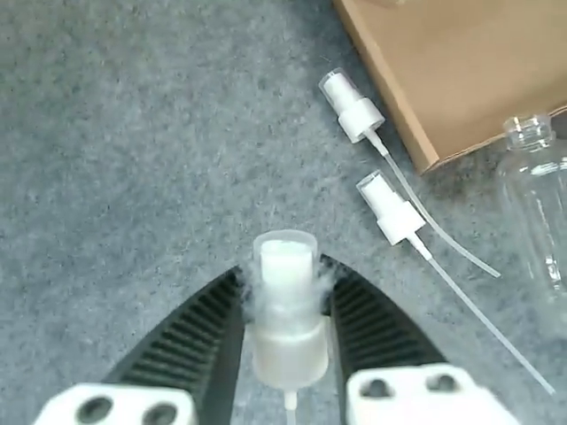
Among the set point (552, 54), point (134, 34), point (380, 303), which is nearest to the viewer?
point (380, 303)

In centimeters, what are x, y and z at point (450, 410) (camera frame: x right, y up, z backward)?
(2.9, -3.5, -7.0)

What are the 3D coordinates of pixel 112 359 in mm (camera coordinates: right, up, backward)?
(-118, -102, -278)

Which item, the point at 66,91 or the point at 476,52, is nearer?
the point at 476,52

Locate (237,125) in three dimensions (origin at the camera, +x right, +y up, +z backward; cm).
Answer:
(-3.0, 5.6, -25.9)

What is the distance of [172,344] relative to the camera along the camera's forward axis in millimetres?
94

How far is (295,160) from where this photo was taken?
9.93 inches

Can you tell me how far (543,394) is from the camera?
0.23m

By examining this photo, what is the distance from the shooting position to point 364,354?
0.296 ft

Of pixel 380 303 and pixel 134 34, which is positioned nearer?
pixel 380 303

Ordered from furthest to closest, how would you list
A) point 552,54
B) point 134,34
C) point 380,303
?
point 134,34
point 552,54
point 380,303

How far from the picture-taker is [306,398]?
250mm

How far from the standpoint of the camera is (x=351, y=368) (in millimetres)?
87

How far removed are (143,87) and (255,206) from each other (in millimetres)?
113

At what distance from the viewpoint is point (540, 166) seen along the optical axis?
18.3cm

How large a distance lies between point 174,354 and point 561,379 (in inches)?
9.15

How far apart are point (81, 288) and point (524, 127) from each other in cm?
28.6

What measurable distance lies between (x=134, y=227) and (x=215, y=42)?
5.33 inches

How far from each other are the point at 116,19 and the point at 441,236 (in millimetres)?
258

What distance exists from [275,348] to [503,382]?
179 mm

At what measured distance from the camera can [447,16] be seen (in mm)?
233

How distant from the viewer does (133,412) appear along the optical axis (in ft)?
0.24

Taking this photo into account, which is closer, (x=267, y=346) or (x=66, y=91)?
(x=267, y=346)
